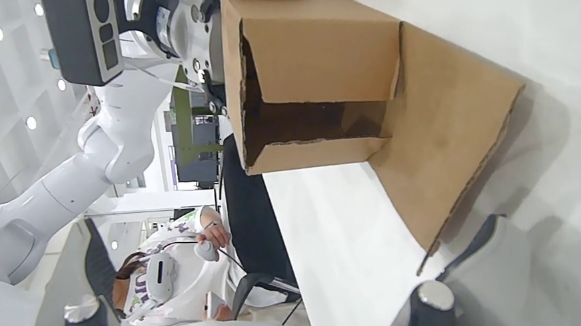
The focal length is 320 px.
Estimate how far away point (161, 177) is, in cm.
609.1
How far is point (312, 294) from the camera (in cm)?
36.5
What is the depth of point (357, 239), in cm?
23.0
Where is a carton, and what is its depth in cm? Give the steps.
Pixel: (328, 80)
Endpoints: (316, 165), (386, 14)
Size in pixels = sqrt((386 - 316)^2 + (165 - 14)^2) = 166 px
True size: about 8.0 cm
Distance from the camera = focal length * true size / size in pixels = 320 * 8.0 / 166 = 15.4 cm
